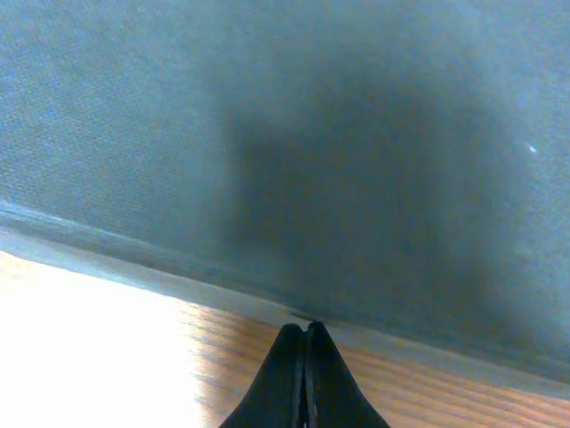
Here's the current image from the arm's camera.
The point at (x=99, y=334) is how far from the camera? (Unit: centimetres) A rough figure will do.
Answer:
14
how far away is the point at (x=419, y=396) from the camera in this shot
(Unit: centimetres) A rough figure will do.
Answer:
15
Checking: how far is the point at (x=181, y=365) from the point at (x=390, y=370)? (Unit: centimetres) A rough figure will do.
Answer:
8
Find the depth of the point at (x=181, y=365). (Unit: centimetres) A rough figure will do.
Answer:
14
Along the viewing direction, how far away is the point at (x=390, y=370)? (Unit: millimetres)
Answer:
146
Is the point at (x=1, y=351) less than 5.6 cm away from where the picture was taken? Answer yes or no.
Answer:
no
